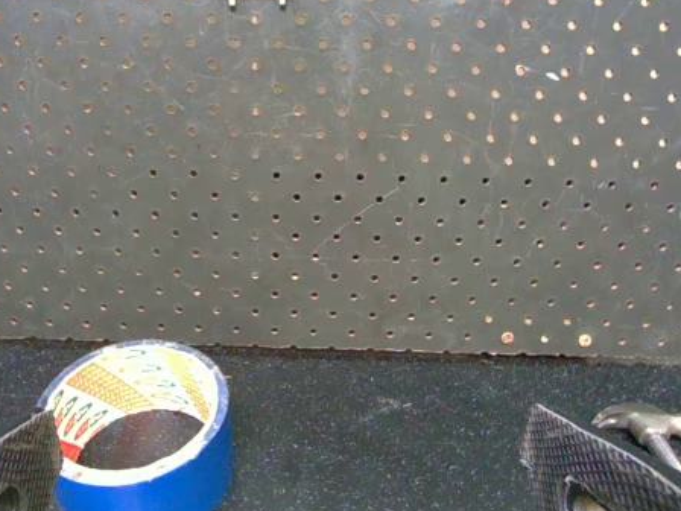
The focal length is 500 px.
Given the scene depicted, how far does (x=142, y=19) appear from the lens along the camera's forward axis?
0.891ft

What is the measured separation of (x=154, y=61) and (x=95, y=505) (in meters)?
0.231

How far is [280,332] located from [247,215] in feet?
0.271

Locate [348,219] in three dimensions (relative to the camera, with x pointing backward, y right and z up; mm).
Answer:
(-312, 4, 22)

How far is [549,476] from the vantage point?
93 mm

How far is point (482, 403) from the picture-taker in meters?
0.307

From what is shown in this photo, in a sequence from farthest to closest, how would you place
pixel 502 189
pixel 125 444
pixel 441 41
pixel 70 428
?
pixel 502 189, pixel 441 41, pixel 125 444, pixel 70 428

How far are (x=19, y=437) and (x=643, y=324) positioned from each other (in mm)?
359

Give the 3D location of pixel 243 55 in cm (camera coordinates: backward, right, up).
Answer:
(-28.0, -5.5, 11.4)

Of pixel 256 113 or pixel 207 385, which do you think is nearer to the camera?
pixel 207 385

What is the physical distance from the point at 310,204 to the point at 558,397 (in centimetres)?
19.2

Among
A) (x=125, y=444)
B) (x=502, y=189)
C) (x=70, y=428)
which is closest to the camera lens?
(x=70, y=428)

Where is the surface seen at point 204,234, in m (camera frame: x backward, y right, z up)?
(-0.311, -0.087, 0.013)

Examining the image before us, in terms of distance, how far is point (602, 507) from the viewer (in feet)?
0.258

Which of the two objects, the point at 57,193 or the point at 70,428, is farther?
the point at 57,193

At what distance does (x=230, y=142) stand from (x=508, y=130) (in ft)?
0.535

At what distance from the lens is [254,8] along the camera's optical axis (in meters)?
0.273

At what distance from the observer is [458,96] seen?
0.962ft

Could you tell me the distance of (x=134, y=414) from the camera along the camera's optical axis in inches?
10.89

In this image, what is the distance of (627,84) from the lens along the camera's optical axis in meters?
0.296

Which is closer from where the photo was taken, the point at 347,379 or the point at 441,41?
the point at 441,41

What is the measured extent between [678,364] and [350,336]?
0.707 ft

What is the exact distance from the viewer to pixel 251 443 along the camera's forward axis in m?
0.271
